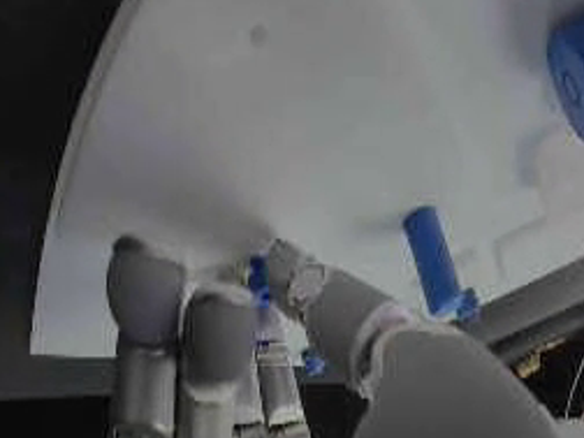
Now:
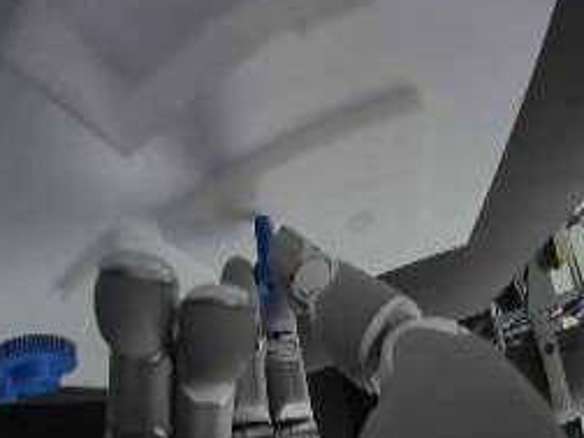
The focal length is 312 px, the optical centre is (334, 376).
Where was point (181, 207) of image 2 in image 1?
[515, 237]
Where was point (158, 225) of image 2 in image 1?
[496, 246]
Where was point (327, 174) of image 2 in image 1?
[581, 217]
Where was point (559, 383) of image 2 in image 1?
out of view
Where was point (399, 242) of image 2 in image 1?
out of view
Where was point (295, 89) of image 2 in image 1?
out of view
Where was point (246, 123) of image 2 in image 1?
[563, 200]
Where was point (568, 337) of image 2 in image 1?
out of view
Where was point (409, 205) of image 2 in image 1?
out of view
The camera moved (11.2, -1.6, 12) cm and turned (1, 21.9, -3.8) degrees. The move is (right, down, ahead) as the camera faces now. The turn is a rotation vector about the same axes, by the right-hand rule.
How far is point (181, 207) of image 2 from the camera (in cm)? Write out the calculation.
In image 1: (515, 237)
Lens distortion: too large to triangulate
Depth by eye ≈ 10.8 cm
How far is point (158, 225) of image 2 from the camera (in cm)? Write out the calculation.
In image 1: (496, 246)
Lens distortion: too large to triangulate
Depth by eye ≈ 11.3 cm
